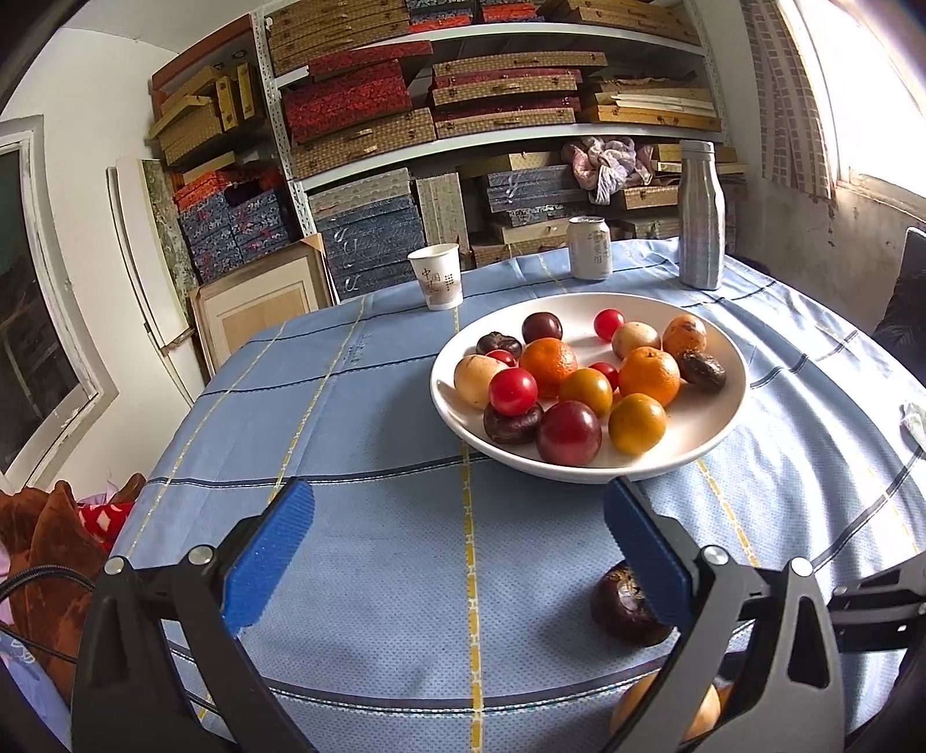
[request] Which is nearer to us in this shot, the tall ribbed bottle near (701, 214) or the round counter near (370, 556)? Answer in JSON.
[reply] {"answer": "round counter"}
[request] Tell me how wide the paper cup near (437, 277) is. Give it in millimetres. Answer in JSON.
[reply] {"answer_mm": 63}
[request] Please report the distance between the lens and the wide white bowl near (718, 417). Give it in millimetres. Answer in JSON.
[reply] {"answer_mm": 195}
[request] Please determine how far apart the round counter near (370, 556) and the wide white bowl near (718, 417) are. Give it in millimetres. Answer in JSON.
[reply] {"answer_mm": 245}
